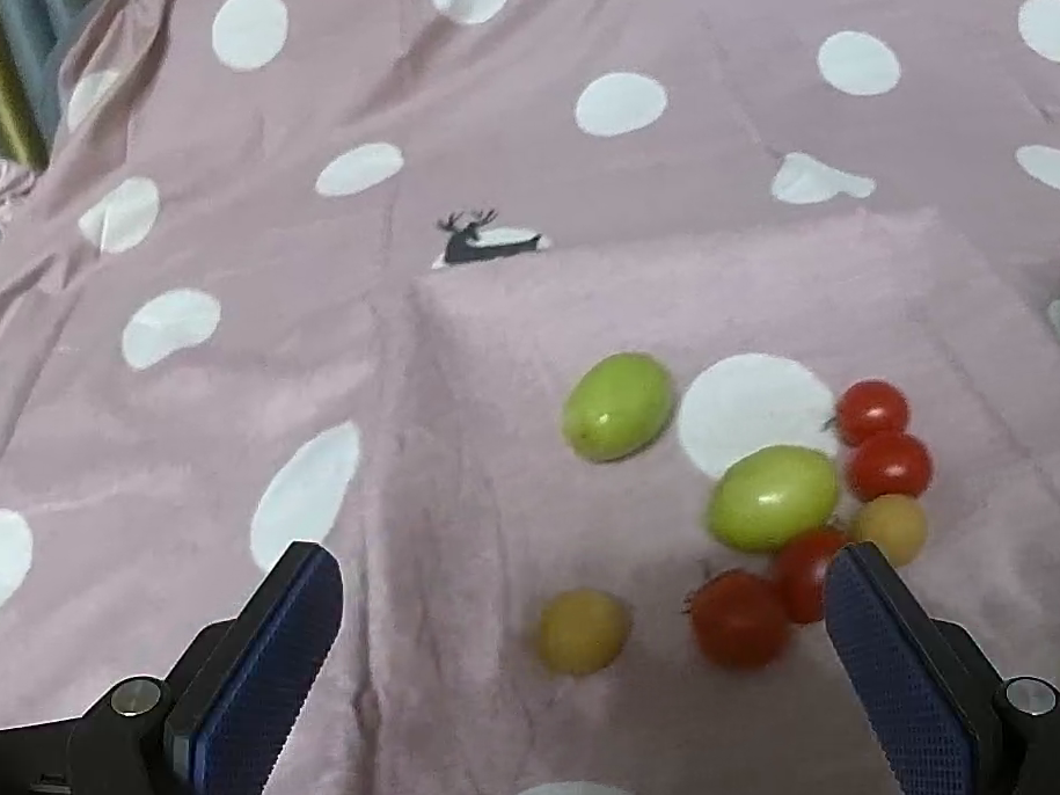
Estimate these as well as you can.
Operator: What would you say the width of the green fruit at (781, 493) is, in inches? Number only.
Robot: 1.3
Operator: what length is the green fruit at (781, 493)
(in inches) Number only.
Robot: 1.9
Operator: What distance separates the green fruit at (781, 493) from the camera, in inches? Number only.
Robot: 9.0
